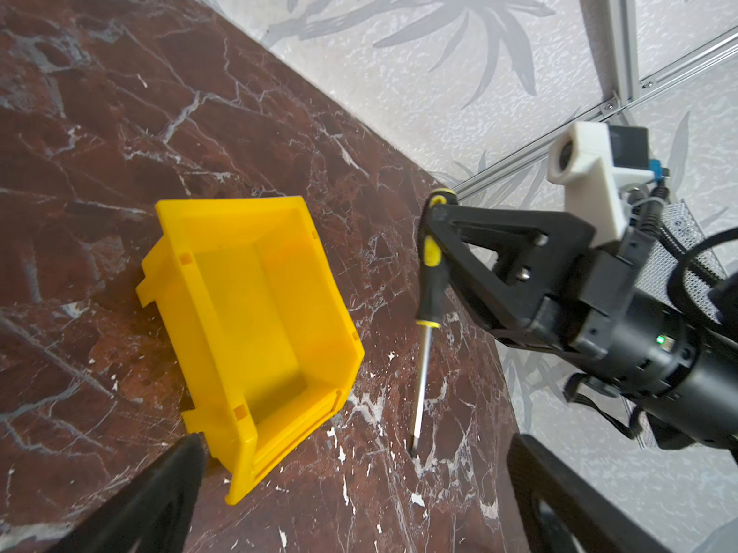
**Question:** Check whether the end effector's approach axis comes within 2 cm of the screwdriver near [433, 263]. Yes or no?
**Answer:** No.

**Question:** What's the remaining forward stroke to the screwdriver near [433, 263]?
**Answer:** 11.7 cm.

